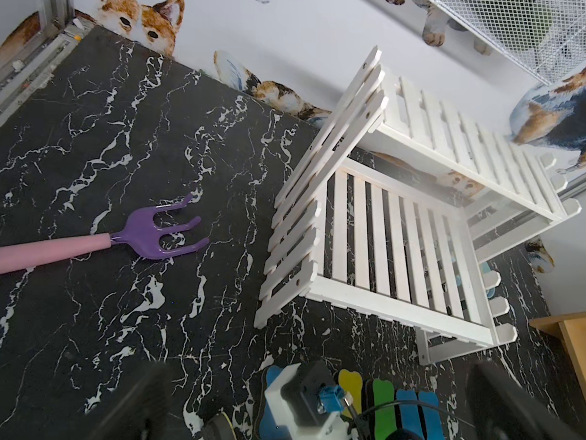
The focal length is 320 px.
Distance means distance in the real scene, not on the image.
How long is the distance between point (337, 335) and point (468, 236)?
25.3 cm

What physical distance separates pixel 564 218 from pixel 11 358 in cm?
61.3

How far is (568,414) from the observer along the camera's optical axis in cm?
60.1

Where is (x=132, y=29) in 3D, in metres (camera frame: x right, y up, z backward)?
(-0.292, 0.330, -0.593)

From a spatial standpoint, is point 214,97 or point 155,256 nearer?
point 155,256

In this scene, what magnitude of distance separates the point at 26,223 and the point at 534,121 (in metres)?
0.92

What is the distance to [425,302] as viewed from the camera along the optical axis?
0.40 metres

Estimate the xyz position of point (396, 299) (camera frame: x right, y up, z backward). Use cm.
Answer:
(12.4, -8.7, -37.1)

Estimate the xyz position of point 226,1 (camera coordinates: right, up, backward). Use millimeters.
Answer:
(-113, 355, -538)

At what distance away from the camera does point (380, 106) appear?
10.49 inches

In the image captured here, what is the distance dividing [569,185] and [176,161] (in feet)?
3.21

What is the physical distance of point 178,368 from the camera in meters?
0.38

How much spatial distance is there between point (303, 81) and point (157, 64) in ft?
0.89

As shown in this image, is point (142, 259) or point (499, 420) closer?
point (499, 420)

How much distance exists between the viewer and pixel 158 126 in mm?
524

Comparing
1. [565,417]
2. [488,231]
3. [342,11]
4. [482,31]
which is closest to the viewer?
[482,31]

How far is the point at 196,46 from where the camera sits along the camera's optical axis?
1.992ft

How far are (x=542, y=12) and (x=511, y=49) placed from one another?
0.05 m

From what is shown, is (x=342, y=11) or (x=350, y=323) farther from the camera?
(x=342, y=11)

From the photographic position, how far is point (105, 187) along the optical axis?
44.4 cm

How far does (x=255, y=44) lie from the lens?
0.59m

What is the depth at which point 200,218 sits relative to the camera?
1.515 feet

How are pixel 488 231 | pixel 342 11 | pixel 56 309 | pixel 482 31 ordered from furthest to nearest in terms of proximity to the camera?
pixel 342 11 → pixel 488 231 → pixel 482 31 → pixel 56 309
